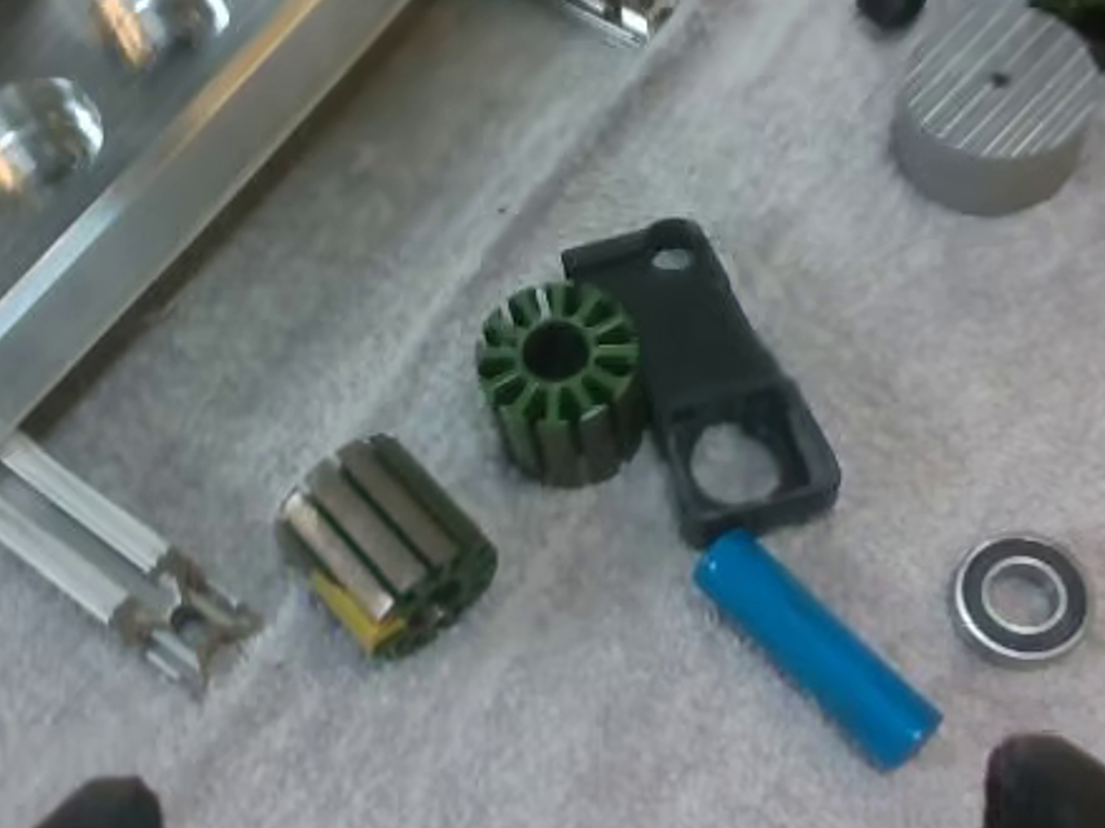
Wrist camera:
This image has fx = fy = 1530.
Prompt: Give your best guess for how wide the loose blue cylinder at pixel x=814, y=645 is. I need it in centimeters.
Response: roughly 1.8 cm

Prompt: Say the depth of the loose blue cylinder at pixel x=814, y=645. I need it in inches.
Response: roughly 14.1 in

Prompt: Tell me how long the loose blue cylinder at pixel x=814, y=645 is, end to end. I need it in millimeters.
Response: roughly 66 mm

